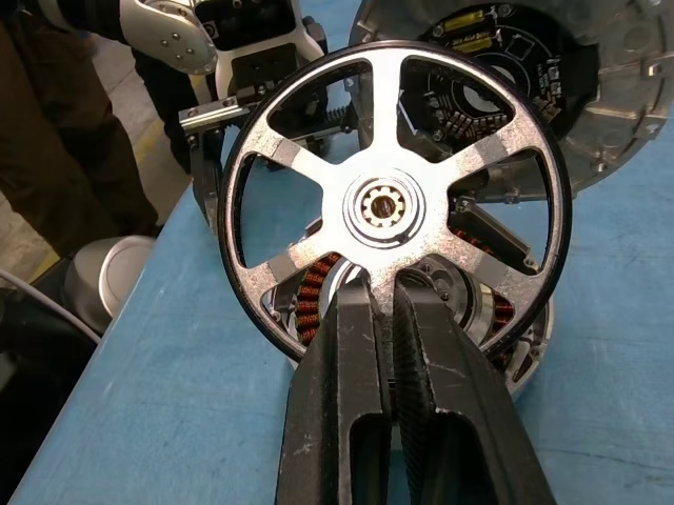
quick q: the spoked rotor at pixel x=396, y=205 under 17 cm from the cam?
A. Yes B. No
A.
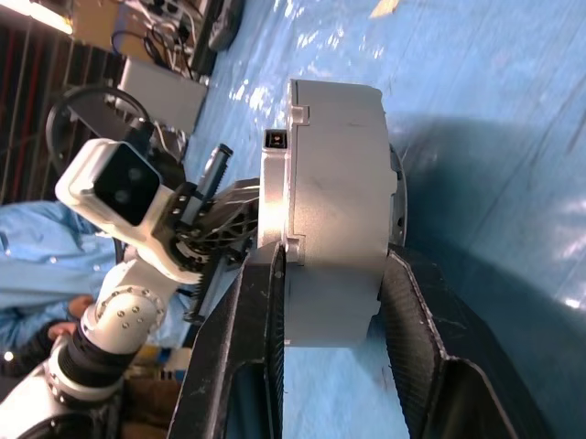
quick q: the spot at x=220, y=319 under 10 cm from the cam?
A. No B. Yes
B.
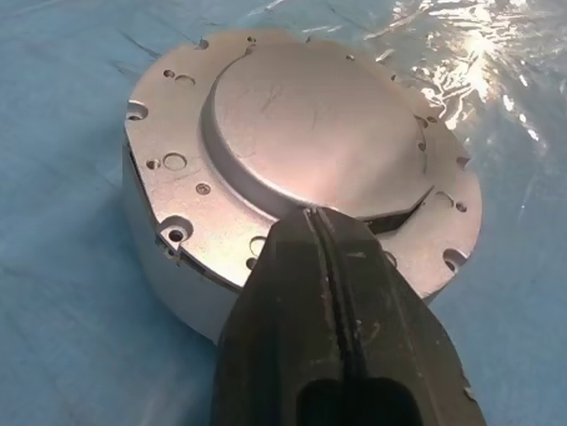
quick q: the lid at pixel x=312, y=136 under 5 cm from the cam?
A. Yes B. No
B.
